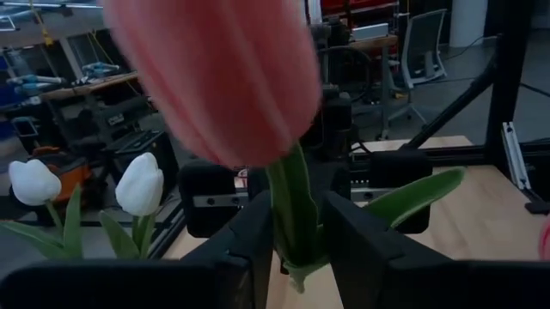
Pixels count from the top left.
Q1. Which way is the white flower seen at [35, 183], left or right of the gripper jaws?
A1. left

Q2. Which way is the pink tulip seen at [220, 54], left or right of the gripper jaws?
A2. left

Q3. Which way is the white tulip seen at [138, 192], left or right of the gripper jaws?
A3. left

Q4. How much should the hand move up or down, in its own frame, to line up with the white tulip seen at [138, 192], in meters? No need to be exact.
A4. 0.04m down

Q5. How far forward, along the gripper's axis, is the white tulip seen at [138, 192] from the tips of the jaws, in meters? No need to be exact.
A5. 0.09m

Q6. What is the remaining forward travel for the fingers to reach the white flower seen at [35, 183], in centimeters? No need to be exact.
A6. 14cm

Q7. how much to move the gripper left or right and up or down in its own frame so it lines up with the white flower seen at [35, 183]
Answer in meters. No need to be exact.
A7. 0.24m left, 0.06m down

